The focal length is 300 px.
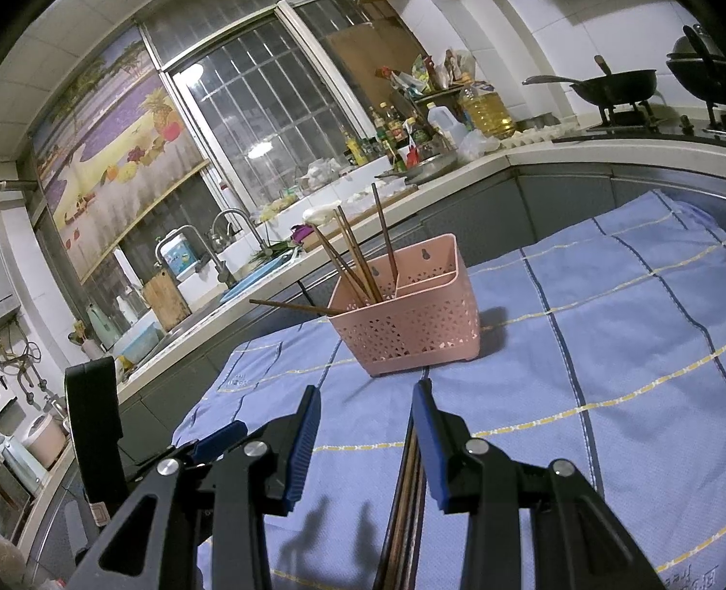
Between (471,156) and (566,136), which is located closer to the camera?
(566,136)

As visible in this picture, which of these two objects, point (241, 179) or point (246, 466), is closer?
point (246, 466)

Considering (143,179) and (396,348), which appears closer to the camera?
(396,348)

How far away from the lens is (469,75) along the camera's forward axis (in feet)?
2.888

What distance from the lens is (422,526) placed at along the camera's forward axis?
182mm

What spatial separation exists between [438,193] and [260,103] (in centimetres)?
115.3

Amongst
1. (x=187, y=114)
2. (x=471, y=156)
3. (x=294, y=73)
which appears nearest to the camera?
(x=471, y=156)

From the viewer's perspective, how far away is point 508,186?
0.819 m

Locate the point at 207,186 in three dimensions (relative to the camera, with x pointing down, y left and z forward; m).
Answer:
(-0.534, 0.740, 1.223)

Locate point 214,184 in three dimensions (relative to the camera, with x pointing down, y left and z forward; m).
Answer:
(-0.537, 0.698, 1.222)

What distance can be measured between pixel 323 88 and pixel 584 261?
1525 millimetres

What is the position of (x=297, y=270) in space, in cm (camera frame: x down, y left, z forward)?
(-6.8, 17.6, 78.9)

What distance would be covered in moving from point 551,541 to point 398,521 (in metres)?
0.200

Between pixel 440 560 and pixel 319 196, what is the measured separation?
1278mm

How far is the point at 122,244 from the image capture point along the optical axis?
1.195 m

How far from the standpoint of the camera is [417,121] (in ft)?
3.518

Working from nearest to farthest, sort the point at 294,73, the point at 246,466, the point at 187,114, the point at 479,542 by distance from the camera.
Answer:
the point at 479,542 → the point at 246,466 → the point at 187,114 → the point at 294,73

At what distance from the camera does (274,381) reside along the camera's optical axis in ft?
1.606

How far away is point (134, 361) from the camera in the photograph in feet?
3.452

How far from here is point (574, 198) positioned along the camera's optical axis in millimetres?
614

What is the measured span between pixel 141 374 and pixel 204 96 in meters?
1.411

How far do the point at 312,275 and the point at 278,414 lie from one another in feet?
1.512

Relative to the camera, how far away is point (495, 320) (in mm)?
354
